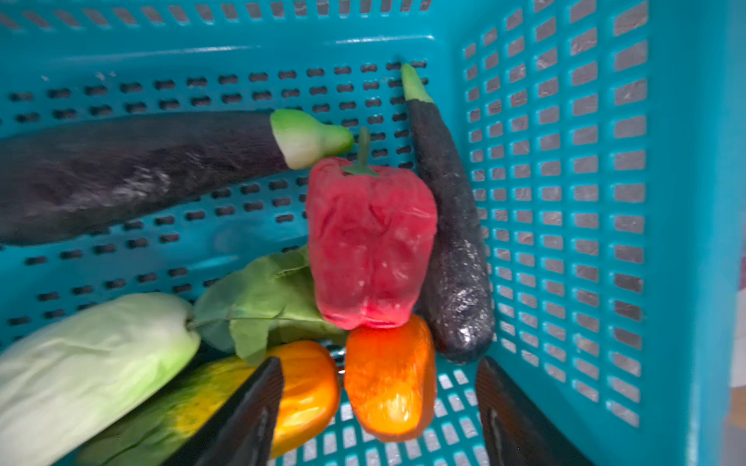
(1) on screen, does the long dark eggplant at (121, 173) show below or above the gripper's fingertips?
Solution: Above.
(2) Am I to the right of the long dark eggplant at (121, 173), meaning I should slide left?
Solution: Yes.
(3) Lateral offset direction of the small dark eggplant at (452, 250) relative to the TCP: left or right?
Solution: right
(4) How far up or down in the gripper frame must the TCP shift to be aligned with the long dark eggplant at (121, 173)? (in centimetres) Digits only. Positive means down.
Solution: -5.9
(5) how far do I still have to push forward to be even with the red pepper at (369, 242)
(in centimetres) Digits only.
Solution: 2.8
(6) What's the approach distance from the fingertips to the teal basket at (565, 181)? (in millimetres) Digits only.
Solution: 43
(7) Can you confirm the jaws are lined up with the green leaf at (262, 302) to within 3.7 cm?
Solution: No.
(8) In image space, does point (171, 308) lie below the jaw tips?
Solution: No.
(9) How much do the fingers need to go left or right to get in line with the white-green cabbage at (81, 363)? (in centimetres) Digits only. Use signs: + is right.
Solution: -11.6
